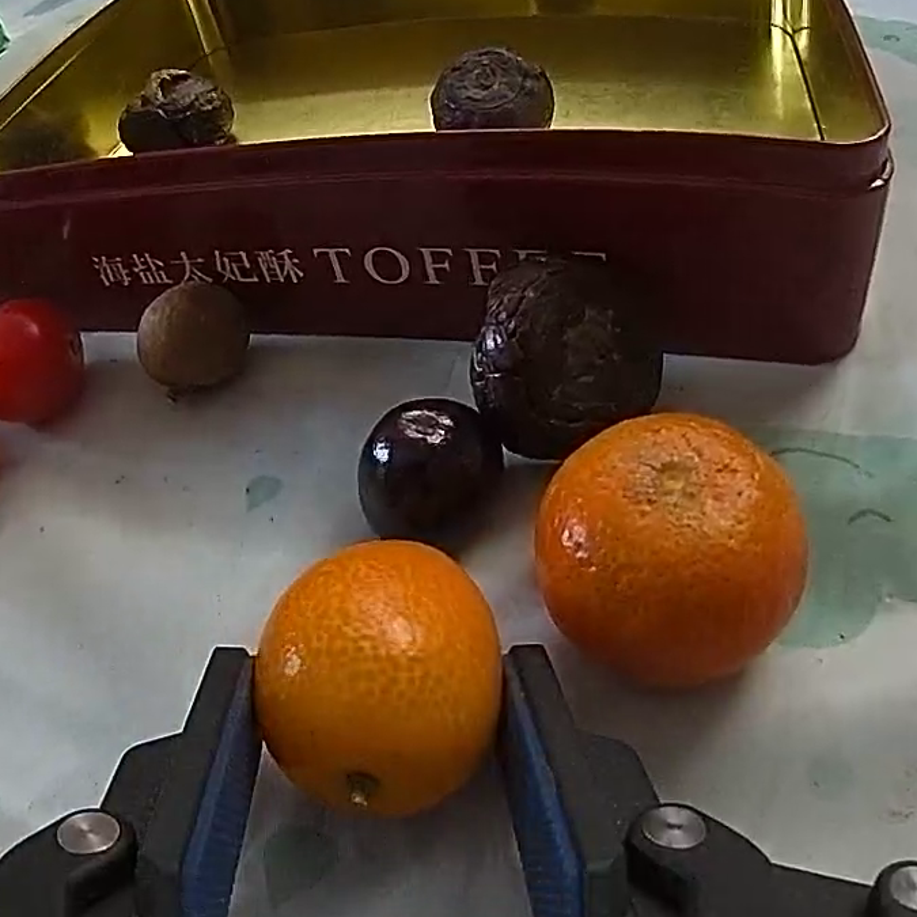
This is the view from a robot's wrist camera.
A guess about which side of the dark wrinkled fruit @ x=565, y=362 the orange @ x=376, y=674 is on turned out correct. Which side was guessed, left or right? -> left
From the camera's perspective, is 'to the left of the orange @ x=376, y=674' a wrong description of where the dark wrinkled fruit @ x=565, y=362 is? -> yes
